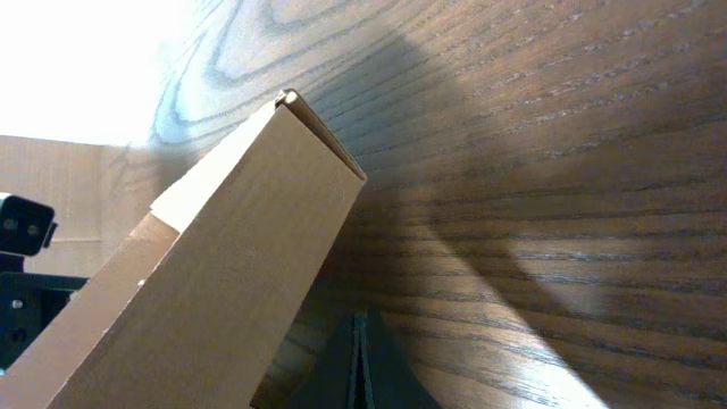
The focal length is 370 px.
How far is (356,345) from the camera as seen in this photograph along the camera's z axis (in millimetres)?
75

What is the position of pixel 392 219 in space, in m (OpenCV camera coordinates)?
(0.012, 0.006, 0.139)

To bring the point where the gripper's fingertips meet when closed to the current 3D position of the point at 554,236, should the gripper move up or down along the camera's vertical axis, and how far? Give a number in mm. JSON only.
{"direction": "up", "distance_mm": 26}

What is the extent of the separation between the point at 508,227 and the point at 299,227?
60 mm

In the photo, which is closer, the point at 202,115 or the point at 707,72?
the point at 707,72

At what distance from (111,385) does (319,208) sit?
65mm

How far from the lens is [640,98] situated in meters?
0.082

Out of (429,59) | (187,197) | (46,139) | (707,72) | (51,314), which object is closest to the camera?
(707,72)

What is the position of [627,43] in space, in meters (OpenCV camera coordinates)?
(0.061, -0.037, 0.084)

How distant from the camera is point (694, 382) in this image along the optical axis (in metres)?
0.074

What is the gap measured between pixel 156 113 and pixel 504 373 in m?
0.459

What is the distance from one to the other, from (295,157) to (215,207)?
28 mm

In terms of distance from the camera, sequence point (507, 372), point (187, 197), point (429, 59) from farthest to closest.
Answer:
point (187, 197), point (429, 59), point (507, 372)

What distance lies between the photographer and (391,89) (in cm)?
14.1

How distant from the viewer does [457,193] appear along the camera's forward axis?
11.8 centimetres

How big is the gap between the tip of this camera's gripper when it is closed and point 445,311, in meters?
0.038

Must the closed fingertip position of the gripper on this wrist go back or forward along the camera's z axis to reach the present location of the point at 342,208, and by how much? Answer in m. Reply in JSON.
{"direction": "forward", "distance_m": 0.025}

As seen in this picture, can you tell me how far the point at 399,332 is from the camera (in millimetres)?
136

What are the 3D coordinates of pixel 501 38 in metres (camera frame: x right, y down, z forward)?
(0.041, -0.048, 0.107)

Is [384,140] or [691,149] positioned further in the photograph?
[384,140]

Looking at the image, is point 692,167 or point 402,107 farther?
point 402,107

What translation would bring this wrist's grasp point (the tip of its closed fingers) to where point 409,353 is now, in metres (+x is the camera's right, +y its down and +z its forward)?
(0.018, 0.019, 0.037)

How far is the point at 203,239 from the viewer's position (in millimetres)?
89

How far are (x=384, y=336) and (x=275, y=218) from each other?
0.045 metres

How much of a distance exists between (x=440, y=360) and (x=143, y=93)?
1.715 feet

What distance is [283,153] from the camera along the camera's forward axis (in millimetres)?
106

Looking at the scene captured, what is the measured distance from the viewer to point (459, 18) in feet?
0.387
